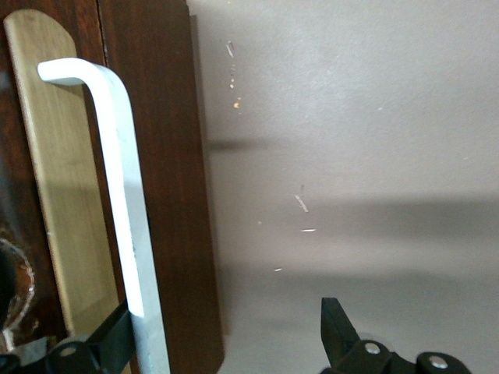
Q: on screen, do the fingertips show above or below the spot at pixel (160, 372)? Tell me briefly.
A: The fingertips appear above the spot at pixel (160, 372) in the photo.
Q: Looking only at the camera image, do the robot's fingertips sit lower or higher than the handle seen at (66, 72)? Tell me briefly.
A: In the camera image, the robot's fingertips appear lower than the handle seen at (66, 72).
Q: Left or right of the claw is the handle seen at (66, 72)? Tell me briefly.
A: To center on the handle seen at (66, 72), the arm must translate left.
